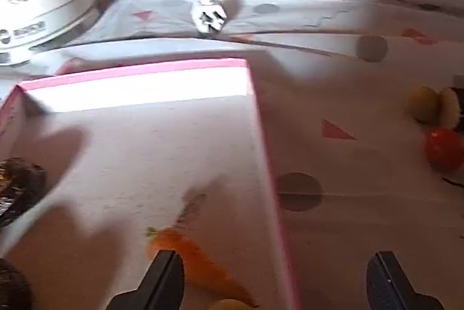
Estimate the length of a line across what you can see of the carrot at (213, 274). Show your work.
True span ≈ 6.1 cm
Edges: (147, 233), (255, 301)
Span in the image = √((255 - 147)² + (301 - 233)²) = 128 px
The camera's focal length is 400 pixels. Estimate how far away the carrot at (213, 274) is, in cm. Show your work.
Depth = focal length · true span / span in the image = 400 · 6.1 / 128 = 19.1 cm
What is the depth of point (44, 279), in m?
0.177
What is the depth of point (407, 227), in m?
0.220
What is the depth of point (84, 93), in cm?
27.4
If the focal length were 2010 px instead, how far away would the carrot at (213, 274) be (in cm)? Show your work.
Depth = focal length · true span / span in the image = 2010 · 6.1 / 128 = 95.8 cm
